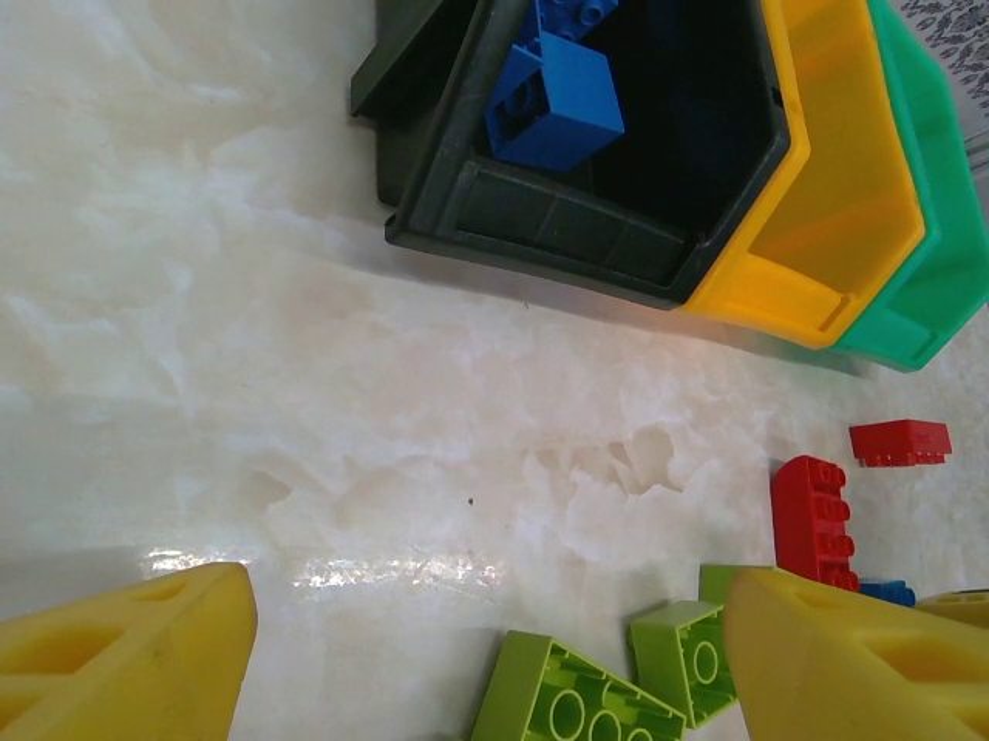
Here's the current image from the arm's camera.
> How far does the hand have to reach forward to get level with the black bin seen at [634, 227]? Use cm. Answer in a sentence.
The black bin seen at [634, 227] lies ahead of the gripper tips, along the gripper axis, by 12.7 centimetres.
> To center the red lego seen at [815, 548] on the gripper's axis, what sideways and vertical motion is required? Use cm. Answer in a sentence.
The alignment correction needed for the red lego seen at [815, 548] in the gripper's frame is 14.6 centimetres to the right and 11.6 centimetres down.
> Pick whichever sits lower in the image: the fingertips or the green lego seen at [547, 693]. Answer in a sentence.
The green lego seen at [547, 693] is lower in the image.
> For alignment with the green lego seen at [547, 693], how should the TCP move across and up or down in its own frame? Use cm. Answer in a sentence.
To center the green lego seen at [547, 693] on the tool axis, the gripper moves 1.6 centimetres to the right and 7.8 centimetres down.
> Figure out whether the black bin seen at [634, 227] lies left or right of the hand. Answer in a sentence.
Relative to the end effector, the black bin seen at [634, 227] falls on the right.
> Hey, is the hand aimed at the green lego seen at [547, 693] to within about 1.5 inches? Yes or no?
No
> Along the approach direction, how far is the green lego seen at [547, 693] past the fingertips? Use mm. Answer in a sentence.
Projected onto the approach axis, the distance from the fingertips to the green lego seen at [547, 693] comes to 41 millimetres.
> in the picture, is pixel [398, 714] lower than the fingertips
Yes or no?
Yes.
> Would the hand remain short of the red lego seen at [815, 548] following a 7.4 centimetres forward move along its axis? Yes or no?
Yes
